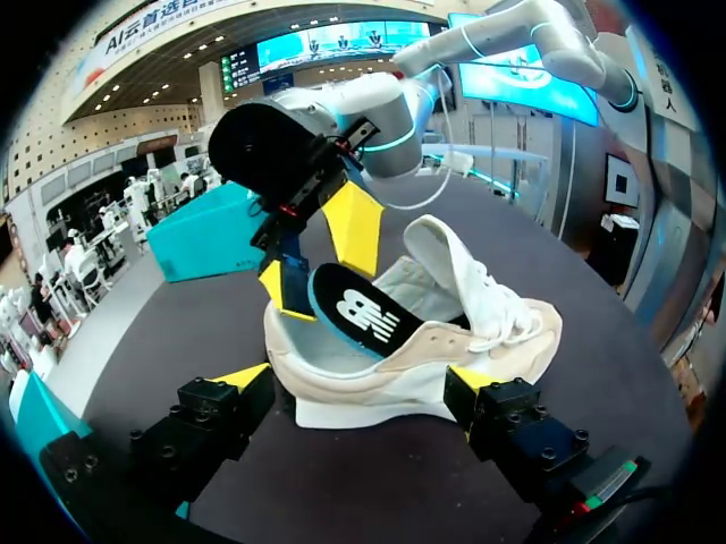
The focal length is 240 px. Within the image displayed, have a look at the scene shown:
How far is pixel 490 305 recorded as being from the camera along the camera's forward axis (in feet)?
0.479

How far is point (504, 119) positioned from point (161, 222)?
4420 mm

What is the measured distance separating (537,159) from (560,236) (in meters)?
0.993

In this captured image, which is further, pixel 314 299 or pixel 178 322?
pixel 178 322

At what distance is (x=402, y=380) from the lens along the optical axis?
0.140 meters

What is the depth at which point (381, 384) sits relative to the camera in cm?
14.1

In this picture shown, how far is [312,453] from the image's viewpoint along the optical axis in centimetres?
16.7

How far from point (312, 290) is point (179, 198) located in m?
5.874

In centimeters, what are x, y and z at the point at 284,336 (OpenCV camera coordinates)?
(-5.1, 3.9, 15.0)

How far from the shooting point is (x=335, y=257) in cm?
44.3

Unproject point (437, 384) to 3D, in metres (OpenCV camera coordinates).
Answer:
(0.053, 0.074, 0.148)

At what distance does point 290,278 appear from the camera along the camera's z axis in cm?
13.7

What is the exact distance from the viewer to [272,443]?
0.572 ft

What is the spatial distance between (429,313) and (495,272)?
223mm

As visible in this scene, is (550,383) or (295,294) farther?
(550,383)

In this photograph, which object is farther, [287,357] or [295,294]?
[287,357]

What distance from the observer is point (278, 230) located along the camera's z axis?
0.563ft
